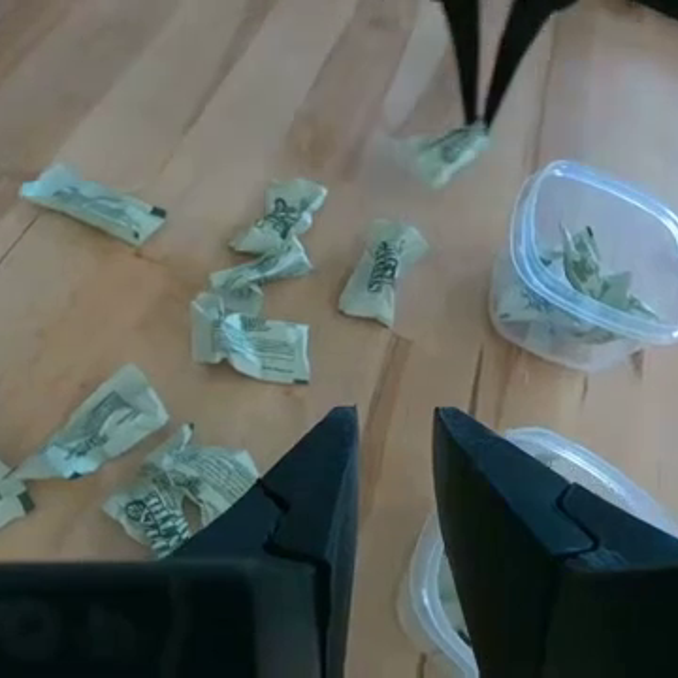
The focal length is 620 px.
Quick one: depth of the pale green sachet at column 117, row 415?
23 centimetres
